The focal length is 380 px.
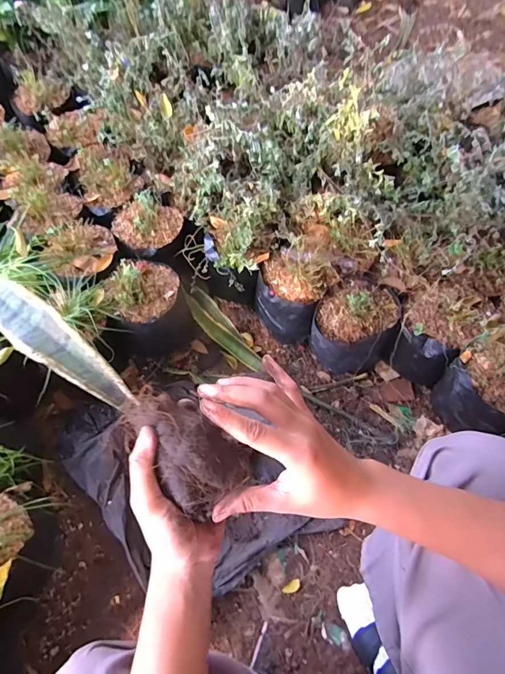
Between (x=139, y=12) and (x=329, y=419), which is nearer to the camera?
(x=329, y=419)

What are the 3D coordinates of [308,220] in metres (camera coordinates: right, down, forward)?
(0.119, -0.247, 0.814)

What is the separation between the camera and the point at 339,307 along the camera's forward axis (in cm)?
72.5

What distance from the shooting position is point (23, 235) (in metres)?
0.773

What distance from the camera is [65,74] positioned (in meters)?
1.020

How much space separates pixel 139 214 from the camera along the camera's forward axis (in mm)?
802

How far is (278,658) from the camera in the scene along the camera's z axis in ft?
1.918

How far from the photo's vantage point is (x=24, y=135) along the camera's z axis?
965mm

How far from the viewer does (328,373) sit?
32.75 inches

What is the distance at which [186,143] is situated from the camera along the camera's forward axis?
84.2cm

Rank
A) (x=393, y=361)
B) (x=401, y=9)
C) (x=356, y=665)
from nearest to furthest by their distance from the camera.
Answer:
(x=356, y=665) < (x=393, y=361) < (x=401, y=9)

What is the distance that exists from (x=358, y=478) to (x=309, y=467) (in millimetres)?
51

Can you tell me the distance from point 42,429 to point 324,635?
2.063ft

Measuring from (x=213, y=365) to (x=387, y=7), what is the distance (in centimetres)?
154.9

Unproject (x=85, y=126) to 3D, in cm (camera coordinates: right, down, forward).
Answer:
(-43.0, -54.1, 98.8)

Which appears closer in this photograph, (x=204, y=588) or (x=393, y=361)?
(x=204, y=588)

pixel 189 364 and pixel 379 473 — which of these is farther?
pixel 189 364

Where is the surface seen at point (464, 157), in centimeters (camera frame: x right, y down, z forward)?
(43.1, -36.4, 78.0)

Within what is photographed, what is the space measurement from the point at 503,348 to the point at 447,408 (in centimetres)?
15.2

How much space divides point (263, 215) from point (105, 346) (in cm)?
39.1

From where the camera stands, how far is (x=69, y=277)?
725 mm

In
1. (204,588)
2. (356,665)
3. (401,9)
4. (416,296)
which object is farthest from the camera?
(401,9)

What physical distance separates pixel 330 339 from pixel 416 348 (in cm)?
15.5
